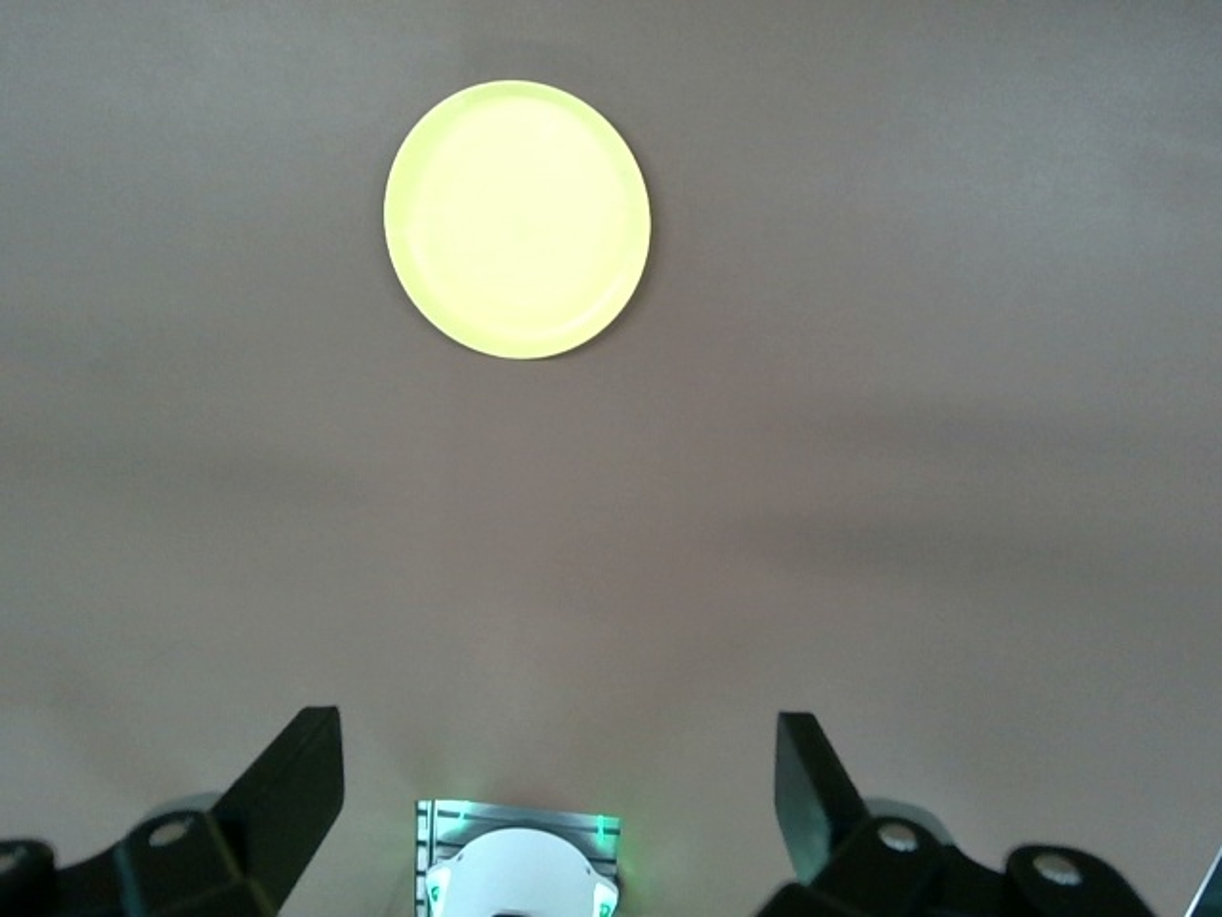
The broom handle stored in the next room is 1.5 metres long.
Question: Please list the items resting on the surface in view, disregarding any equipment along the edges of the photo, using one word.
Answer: Plate

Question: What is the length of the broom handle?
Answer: 1.5 metres

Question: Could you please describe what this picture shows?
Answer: The picture shows a pale yellow-green plate on a plain greyish-brown surface, with two black gripper fingers and a white, green-lit device at the bottom edge.

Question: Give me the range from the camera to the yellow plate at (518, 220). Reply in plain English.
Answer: Maybe 0.523 m.

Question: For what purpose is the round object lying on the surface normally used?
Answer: It is normally used for serving or holding food.

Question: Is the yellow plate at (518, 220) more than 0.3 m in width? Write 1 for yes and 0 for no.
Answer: 0

